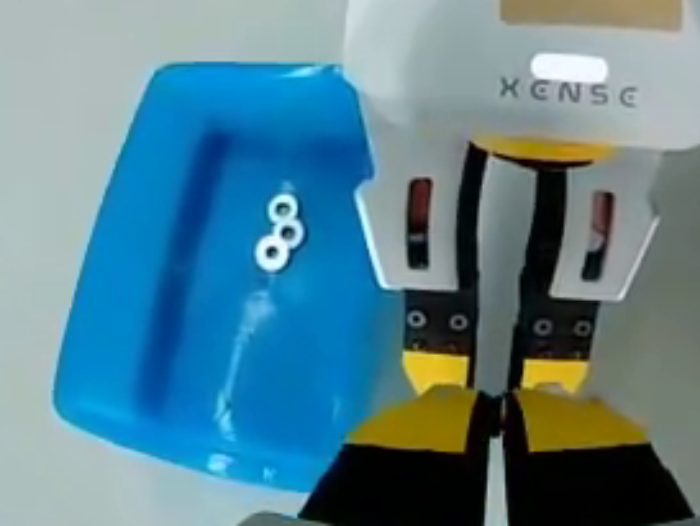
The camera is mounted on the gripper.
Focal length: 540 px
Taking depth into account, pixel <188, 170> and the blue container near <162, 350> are 90 mm apart.
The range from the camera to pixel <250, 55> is 302 mm.
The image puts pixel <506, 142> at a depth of 77 mm.
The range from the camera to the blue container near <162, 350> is 243 mm.
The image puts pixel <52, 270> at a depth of 274 mm.
